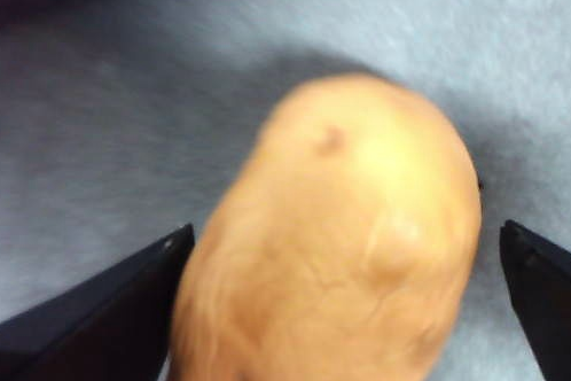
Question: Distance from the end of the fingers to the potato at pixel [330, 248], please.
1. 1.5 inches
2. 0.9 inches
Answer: 1. 1.5 inches

